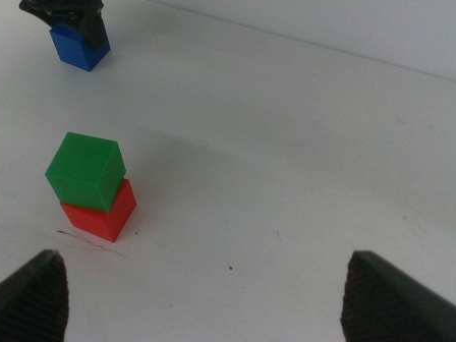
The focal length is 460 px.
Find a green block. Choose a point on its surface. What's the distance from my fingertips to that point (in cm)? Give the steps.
Where the fingertips would meet: at (203, 285), depth ≈ 11.9 cm
Green block: at (86, 170), depth ≈ 40.6 cm
Forward = object depth − fingertip depth = 40.6 − 11.9 = 28.7 cm
Right of the fingertips ≈ -8.6 cm
Down from the fingertips ≈ -2.4 cm
Distance = √(forward² + right² + down²) = √(28.7² + (-8.6)² + (-2.4)²) = 30.1 cm
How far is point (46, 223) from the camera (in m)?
0.498
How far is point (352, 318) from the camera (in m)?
0.113
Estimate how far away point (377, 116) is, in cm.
54.9
